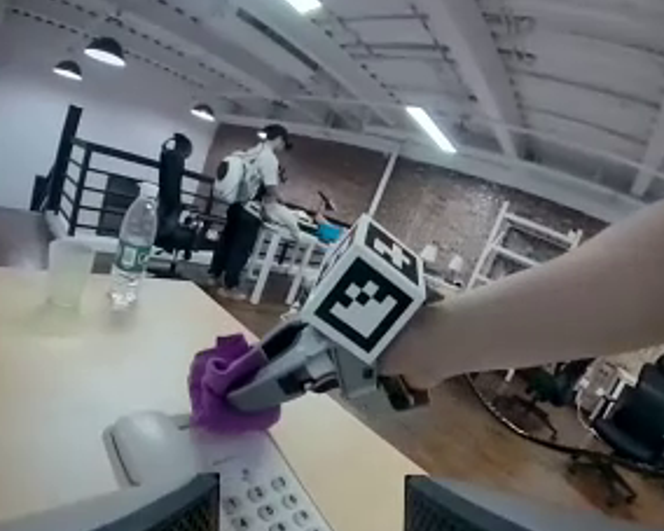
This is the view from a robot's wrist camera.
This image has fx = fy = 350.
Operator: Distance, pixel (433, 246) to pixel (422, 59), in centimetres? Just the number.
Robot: 248.4
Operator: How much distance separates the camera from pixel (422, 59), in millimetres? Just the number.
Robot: 3614
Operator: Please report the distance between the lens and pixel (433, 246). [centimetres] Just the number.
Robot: 506.5
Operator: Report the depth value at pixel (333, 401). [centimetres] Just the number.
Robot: 56.7
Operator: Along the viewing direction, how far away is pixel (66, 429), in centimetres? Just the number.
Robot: 28.1
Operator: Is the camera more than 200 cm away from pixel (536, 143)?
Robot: yes
